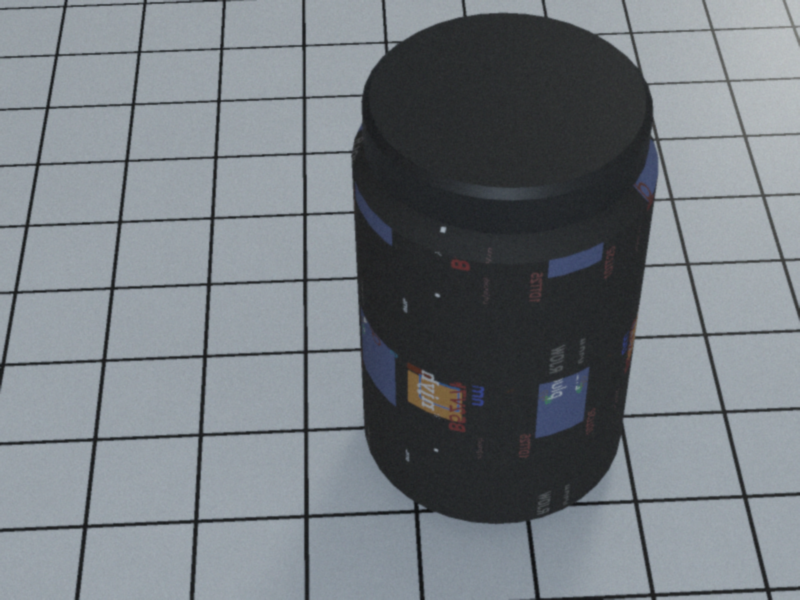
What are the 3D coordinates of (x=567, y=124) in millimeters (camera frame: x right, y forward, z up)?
(41, 380, 43)

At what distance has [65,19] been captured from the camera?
63.6cm

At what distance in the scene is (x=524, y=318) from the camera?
1.278 ft

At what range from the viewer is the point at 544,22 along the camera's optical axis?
1.341 feet

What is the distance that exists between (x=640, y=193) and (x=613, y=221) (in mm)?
13

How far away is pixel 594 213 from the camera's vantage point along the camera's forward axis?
0.38m

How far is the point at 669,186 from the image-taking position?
561 mm

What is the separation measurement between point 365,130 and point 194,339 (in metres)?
0.15

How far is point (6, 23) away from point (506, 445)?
12.61 inches

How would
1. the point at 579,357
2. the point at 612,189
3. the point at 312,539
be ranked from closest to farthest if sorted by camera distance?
1. the point at 612,189
2. the point at 579,357
3. the point at 312,539

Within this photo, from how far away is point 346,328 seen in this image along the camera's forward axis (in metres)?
0.52

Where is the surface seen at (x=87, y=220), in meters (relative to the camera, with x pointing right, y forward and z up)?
(-0.111, 0.553, 0.028)

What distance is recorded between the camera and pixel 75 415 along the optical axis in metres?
0.49

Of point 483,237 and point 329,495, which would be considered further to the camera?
point 329,495

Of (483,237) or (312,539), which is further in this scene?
(312,539)

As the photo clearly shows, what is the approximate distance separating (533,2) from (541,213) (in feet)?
0.95

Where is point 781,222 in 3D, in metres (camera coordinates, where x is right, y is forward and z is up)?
(0.134, 0.548, 0.027)

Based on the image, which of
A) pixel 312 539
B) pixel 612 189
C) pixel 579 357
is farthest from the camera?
pixel 312 539

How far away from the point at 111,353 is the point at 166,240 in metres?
0.05

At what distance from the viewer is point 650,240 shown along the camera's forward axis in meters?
0.54

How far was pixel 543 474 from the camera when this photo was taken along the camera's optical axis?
0.44 metres

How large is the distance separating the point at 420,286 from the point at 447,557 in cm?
10.0
